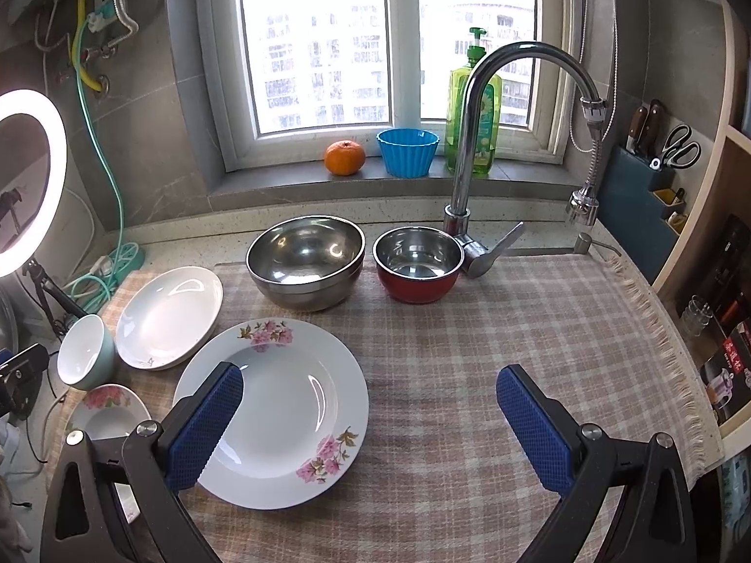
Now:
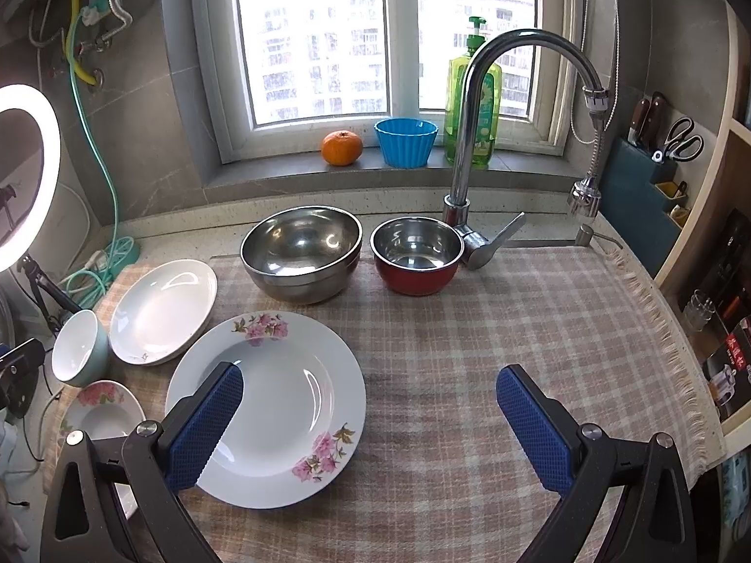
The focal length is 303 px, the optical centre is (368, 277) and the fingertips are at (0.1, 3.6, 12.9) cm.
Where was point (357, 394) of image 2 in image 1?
[360, 398]
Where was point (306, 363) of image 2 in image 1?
[310, 369]
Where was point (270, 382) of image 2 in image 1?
[275, 386]
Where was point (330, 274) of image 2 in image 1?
[334, 282]
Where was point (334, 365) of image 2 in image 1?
[337, 370]
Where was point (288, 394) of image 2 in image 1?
[292, 398]
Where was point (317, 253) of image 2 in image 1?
[321, 262]
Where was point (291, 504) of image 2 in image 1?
[295, 505]
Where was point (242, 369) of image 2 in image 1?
[243, 371]
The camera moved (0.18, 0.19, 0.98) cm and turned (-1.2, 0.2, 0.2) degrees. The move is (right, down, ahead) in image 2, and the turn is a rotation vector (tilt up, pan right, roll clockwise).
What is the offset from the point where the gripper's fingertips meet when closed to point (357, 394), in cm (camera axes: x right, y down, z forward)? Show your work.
Match in image 1: (360, 398)
Lens distortion: small
Without the rotation = (360, 398) rotated by (1.2, -0.2, -0.2) degrees = (359, 391)
Parallax in y = 391 - 394 = -3 px, too small to triangulate
Depth ≈ 25.1 cm
Right of the camera ≈ -1.0 cm
Down from the camera ≈ 10.2 cm
Offset = (right, down, depth) - fingertips = (-1.0, 10.2, 25.1) - (0.1, 3.6, 12.9) = (-1.1, 6.6, 12.2) cm
Between the fingers? no
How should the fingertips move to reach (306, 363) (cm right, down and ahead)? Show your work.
Match in image 1: (310, 369)
Lens distortion: small
Without the rotation = (310, 369) rotated by (1.2, -0.2, -0.2) degrees = (310, 362)
Parallax in x = 310 - 306 = 4 px, too small to triangulate
Depth ≈ 28.7 cm
Right of the camera ≈ -6.2 cm
Down from the camera ≈ 8.5 cm
Offset = (right, down, depth) - fingertips = (-6.2, 8.5, 28.7) - (0.1, 3.6, 12.9) = (-6.3, 4.9, 15.8) cm
Between the fingers? no
